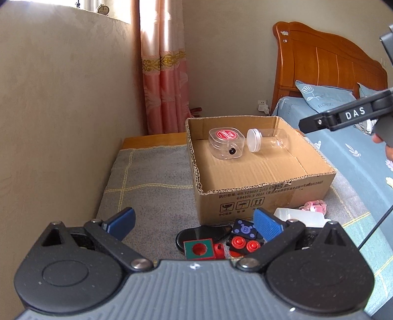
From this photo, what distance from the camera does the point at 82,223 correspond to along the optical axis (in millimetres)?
246

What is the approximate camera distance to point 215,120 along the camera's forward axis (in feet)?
1.444

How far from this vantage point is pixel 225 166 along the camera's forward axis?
1.195 feet

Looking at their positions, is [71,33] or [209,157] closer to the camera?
[71,33]

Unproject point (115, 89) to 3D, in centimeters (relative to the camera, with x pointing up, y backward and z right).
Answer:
(19.0, -43.9, -21.8)

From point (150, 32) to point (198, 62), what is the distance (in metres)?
0.759

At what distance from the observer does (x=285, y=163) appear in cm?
38.4

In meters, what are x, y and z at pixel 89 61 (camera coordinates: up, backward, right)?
(0.195, -0.278, -0.207)

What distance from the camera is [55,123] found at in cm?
19.5

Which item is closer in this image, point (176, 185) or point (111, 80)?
point (176, 185)

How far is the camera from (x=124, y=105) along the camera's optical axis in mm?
519

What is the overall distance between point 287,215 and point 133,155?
13.94 inches

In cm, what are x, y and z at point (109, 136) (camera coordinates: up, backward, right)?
(5.7, -40.6, -20.7)

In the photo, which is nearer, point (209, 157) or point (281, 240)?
point (281, 240)

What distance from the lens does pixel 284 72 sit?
3.749 ft

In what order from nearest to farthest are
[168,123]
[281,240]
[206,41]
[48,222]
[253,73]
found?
[281,240]
[48,222]
[168,123]
[206,41]
[253,73]

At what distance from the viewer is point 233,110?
4.870 ft

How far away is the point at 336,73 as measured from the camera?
44.56 inches

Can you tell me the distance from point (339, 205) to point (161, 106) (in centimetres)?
70.2

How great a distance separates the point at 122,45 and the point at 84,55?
270 millimetres

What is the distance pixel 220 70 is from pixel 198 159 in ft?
3.707

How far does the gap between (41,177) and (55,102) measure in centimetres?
10.4

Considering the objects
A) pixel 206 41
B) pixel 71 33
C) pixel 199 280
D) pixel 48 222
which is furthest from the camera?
pixel 206 41
